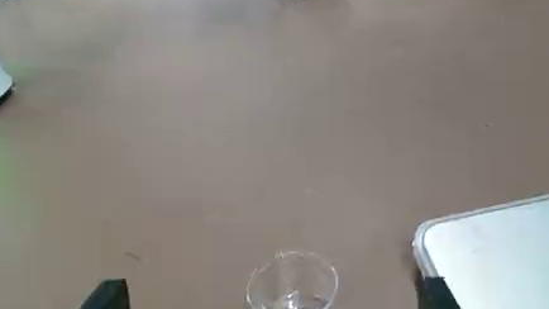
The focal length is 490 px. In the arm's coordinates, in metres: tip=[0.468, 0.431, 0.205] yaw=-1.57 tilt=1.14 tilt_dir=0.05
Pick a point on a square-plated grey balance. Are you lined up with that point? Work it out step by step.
Square-plated grey balance: pixel (538, 271)
Going straight down, the gripper lands: below the image
Offset right in the image ≈ 0.151 m
Offset up in the image ≈ 0.123 m
Image right, in the arm's axes = (cos(yaw), sin(yaw)) = (cos(-1.57), sin(-1.57)) = (0.001, -1.000)
Image up, in the arm's axes = (-sin(yaw), cos(yaw)) = (1.000, 0.001)
Move = offset right × image right + offset up × image up = 0.151 × (0.001, -1.000) + 0.123 × (1.000, 0.001) = (0.123, -0.151) m
New position = tip + move = (0.468, 0.431) + (0.123, -0.151) = (0.591, 0.280) m
Distance to move = √(0.123² + (-0.151)²) = 0.195 m
Lined up (within 0.02 m)? 0.195 ≥ 0.02, so no
